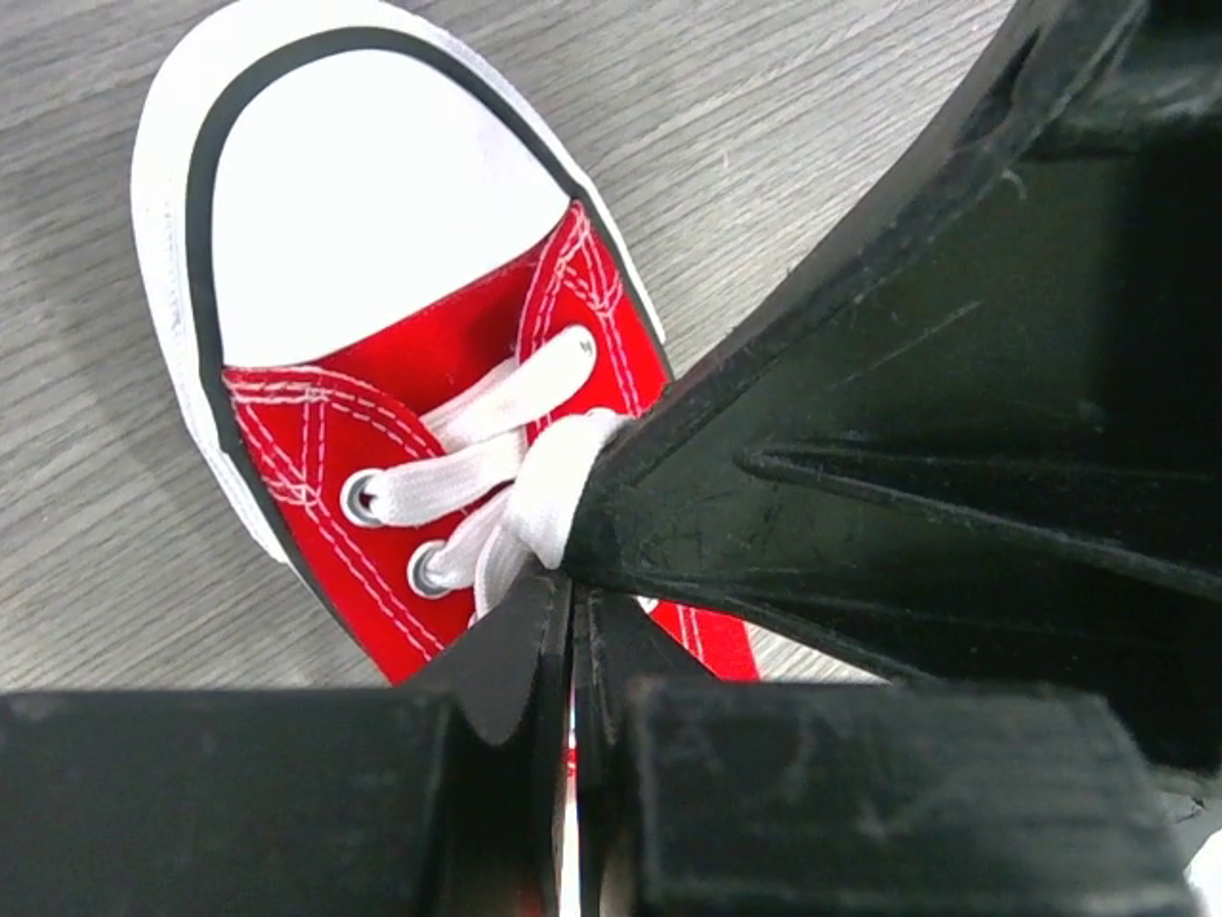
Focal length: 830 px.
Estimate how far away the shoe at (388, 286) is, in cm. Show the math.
Physical size: about 8.0 cm
Edges: (193, 435), (564, 153)
Apparent size = sqrt((564 - 193)^2 + (435 - 153)^2) = 466 px
Distance from the camera = focal length * physical size / apparent size = 830 * 8.0 / 466 = 14.2 cm
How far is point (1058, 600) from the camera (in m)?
0.087
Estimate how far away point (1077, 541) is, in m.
0.074
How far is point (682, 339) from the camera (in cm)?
21.0
